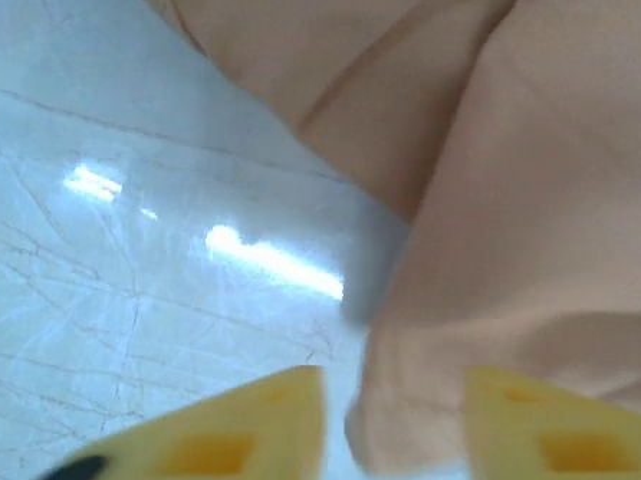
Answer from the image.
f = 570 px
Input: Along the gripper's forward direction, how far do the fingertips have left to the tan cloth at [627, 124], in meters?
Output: 0.045 meters.
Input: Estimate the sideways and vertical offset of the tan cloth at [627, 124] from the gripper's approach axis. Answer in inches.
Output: 2.0 inches right, then 1.2 inches up.
